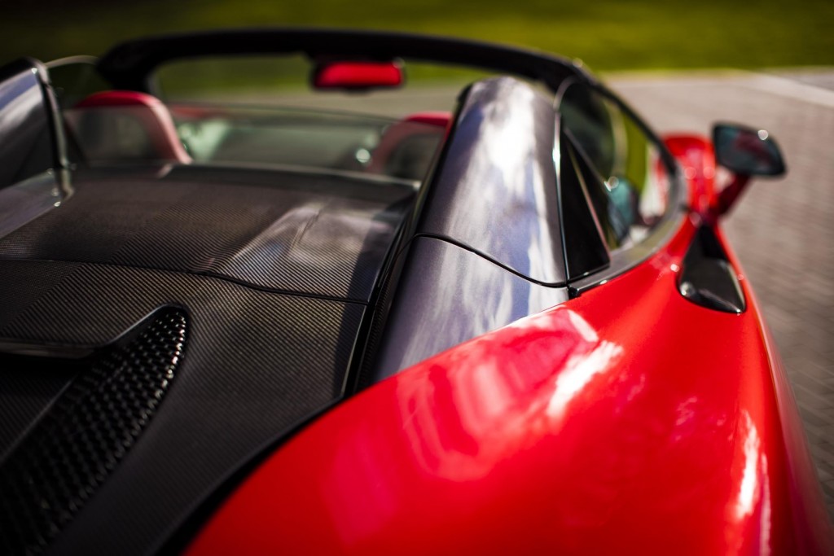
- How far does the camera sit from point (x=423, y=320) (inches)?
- 63.0 inches
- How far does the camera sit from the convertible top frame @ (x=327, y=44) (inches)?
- 107.4 inches
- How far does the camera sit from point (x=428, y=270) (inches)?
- 64.8 inches
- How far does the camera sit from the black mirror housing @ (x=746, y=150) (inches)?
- 102.4 inches
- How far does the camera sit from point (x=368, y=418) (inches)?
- 59.4 inches
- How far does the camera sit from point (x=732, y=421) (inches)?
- 64.1 inches
